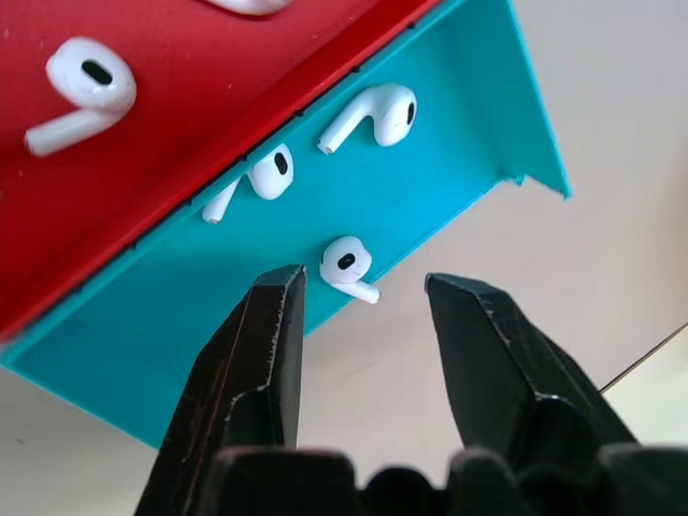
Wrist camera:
The depth at the teal tray at pixel column 463, row 106 is 5.4 inches.
The Euclidean distance from the teal tray at pixel column 463, row 106 to the red tray at pixel column 248, row 76 measures 2.7 inches.
Of the point at column 618, row 213 and the point at column 510, row 38, the camera is closer to the point at column 510, row 38.
The camera's distance to the red tray at pixel column 248, row 76 comes out to 4.4 inches.
The real-world distance between the point at column 154, row 123 and the point at column 233, row 355 is approximately 2.8 inches.
Looking through the camera, the point at column 129, row 415 is about 4.4 inches away.
